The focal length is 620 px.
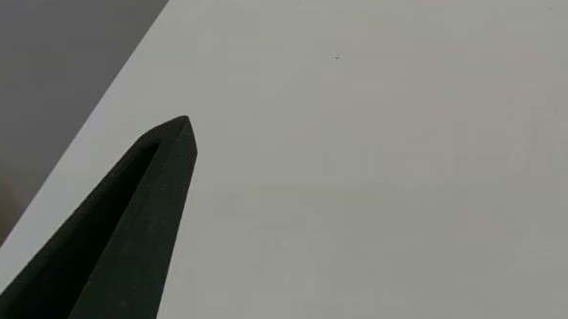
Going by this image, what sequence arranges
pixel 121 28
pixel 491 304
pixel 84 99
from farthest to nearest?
pixel 84 99 → pixel 121 28 → pixel 491 304

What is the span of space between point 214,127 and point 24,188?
2.289 ft

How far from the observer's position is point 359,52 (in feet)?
1.736

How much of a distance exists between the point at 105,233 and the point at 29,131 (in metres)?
0.945

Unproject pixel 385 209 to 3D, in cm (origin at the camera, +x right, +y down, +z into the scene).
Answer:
(6.4, 3.1, 38.6)

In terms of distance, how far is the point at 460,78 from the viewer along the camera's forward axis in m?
0.487

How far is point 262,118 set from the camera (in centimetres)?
47.1

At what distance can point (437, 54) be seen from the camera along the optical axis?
0.518m

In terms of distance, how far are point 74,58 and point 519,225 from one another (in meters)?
0.682

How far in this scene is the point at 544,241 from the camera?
0.349 m

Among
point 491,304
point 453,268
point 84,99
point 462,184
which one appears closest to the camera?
point 491,304

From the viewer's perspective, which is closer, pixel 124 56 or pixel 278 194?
pixel 278 194

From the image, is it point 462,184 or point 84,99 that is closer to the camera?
point 462,184

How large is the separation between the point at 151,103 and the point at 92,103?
0.453 meters

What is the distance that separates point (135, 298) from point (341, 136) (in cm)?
35.8

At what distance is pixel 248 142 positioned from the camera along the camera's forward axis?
0.452m

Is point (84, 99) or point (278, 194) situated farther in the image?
point (84, 99)

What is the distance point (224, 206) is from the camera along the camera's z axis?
40.4 centimetres

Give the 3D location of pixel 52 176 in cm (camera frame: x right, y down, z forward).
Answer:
(-15.0, 1.1, 44.3)

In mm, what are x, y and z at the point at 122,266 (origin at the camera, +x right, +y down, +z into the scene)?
(-22, 15, 91)

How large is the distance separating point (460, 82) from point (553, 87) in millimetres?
74

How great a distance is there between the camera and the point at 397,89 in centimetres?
48.4

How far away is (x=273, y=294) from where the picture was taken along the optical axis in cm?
34.6
